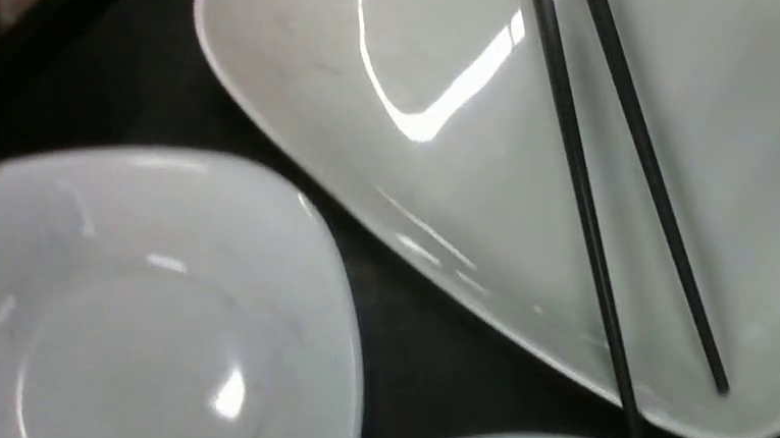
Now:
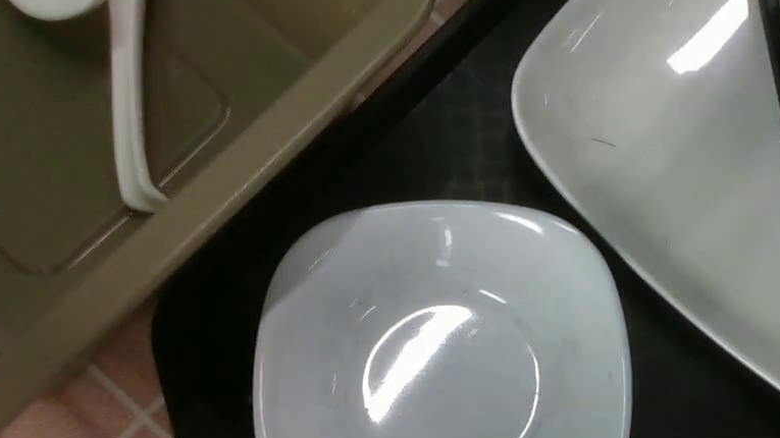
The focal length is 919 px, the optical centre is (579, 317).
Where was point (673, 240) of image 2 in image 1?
[418, 192]
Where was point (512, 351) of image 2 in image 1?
[218, 341]
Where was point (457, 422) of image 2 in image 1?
[148, 434]
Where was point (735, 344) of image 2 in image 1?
[495, 312]
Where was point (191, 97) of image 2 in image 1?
out of view
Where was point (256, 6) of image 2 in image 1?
out of view
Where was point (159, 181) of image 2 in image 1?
out of view
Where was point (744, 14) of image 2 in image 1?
out of view
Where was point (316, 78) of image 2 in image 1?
out of view
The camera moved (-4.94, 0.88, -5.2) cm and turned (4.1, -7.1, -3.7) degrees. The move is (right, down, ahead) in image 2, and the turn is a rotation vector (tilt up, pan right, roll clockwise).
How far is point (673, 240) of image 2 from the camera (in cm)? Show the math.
Match in image 1: (418, 192)
Lens distortion: small
Without the rotation = (418, 192) rotated by (-4.1, 7.1, 3.7) degrees = (540, 253)
Shift in x = 540 − 673 = -133 px
Pixels from centre = 540 − 579 = -39 px
Depth = (focal length × move right − pixels from centre × move ahead) / shift = (919 × (-4.94) − (-39) × (-5.2)) / (-133) = (-4539.86 − 202.8) / (-133) = -4742.66 / (-133) = 35.7 cm
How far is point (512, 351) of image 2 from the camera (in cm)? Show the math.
Match in image 1: (218, 341)
Lens distortion: small
Without the rotation = (218, 341) rotated by (-4.1, 7.1, 3.7) degrees = (340, 386)
Shift in x = 340 − 512 = -172 px
Pixels from centre = 340 − 579 = -239 px
Depth = (focal length × move right − pixels from centre × move ahead) / shift = (919 × (-4.94) − (-239) × (-5.2)) / (-172) = (-4539.86 − 1242.8) / (-172) = -5782.66 / (-172) = 33.6 cm
